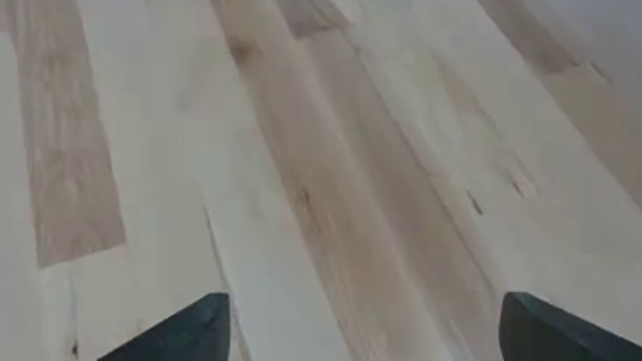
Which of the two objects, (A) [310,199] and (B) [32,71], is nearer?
(A) [310,199]

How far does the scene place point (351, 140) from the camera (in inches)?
13.16

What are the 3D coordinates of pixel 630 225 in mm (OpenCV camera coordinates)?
(162, 24, 301)

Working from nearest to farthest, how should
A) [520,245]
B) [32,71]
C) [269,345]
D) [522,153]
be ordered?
[269,345] → [520,245] → [522,153] → [32,71]

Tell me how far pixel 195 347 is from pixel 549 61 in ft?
1.138

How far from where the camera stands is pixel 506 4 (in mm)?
403

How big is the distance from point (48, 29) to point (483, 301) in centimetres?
33.0

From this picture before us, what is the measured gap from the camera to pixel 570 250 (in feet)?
0.959

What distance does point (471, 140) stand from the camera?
0.334 meters

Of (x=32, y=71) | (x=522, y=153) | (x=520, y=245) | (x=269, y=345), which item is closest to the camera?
(x=269, y=345)

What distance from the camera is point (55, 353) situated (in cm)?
26.0

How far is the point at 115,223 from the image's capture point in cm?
30.1

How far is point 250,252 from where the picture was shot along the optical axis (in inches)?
11.51

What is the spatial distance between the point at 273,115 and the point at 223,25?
0.089 meters

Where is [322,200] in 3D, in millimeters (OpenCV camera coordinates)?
(1, 11, 310)

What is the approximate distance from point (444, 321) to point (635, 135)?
16.8 cm

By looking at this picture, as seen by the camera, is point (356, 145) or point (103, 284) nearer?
point (103, 284)

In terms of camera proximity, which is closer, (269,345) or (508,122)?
(269,345)

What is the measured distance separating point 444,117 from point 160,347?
288 mm

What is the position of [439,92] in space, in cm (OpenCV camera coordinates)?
(7.2, -5.3, 35.5)

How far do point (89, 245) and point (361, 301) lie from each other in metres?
0.143

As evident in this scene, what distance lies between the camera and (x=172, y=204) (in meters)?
0.309

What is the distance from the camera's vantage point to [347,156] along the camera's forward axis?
0.327 metres
